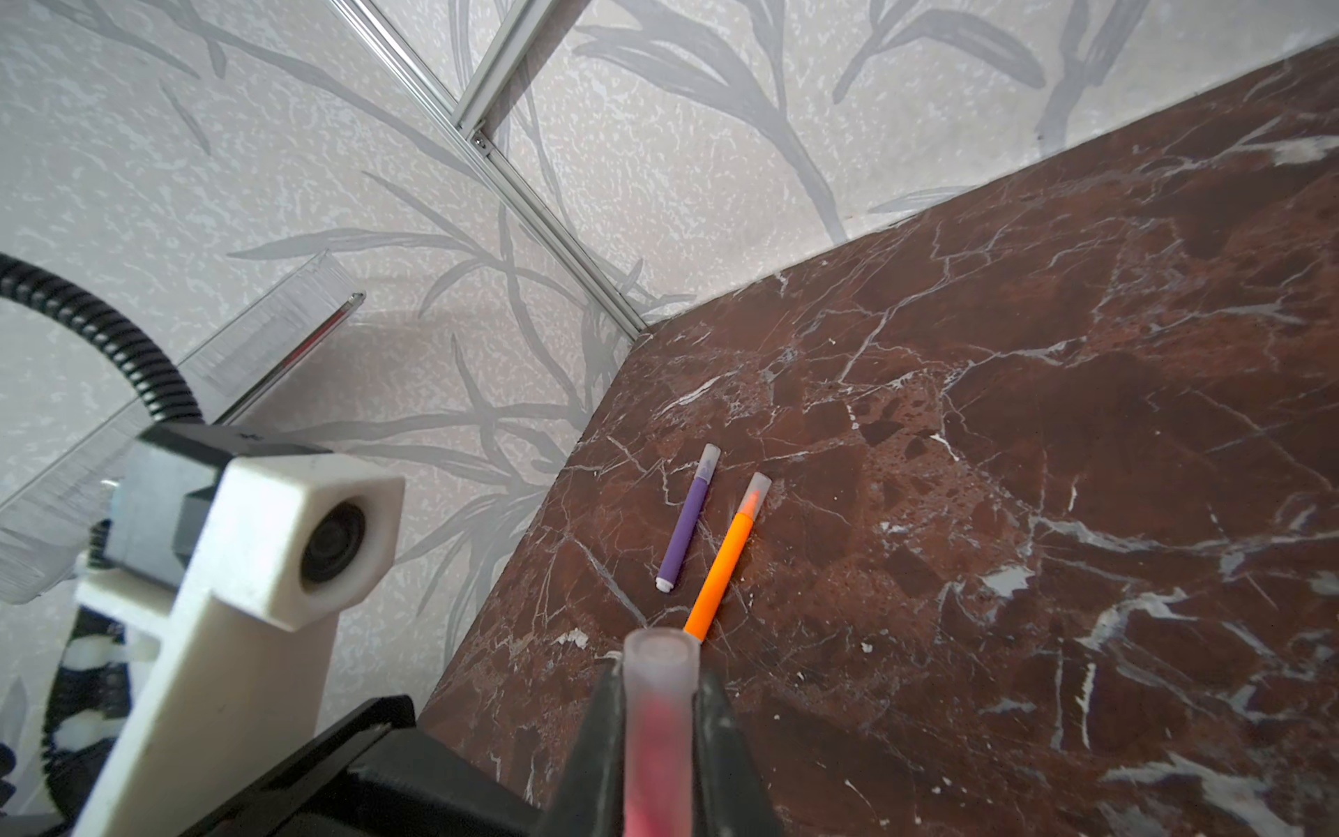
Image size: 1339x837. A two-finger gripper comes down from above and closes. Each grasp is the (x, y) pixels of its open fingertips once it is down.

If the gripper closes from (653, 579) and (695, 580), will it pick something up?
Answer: No

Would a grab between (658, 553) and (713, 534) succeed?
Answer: Yes

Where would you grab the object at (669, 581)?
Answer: [[673, 514], [719, 518]]

